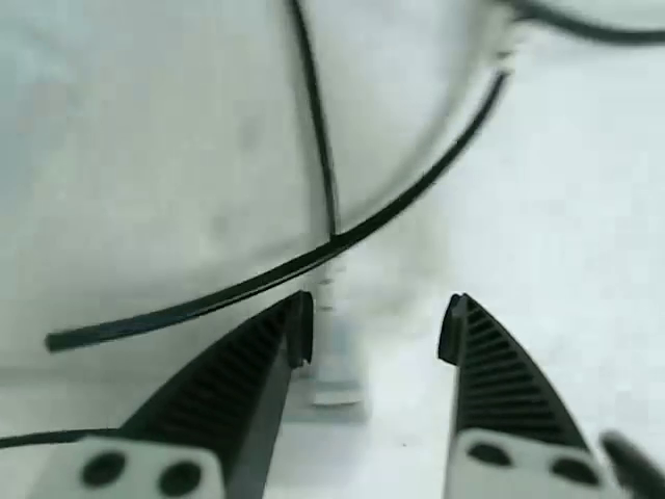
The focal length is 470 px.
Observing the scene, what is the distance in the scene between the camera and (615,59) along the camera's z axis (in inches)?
5.50

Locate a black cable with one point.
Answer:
(320,136)

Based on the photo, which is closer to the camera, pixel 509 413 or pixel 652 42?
pixel 509 413

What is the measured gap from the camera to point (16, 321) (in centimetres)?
16.1

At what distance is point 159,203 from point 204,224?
1.6 centimetres

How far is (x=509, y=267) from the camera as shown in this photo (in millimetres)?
149

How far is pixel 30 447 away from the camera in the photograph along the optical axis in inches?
6.73

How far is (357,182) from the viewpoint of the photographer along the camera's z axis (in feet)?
0.49

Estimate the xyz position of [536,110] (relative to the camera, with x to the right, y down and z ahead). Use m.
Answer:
(0.063, -0.040, 0.143)

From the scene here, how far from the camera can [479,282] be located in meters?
0.15

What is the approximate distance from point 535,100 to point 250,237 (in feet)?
0.32

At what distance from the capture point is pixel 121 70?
14.6cm

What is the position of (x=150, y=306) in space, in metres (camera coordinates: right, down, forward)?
(-0.060, 0.021, 0.160)

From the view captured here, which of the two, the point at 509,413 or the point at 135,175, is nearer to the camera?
the point at 509,413

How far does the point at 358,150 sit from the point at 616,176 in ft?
0.26

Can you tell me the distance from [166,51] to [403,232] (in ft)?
0.30

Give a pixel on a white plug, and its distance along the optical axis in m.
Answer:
[335, 367], 0.161 m

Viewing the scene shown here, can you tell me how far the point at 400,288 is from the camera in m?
0.15
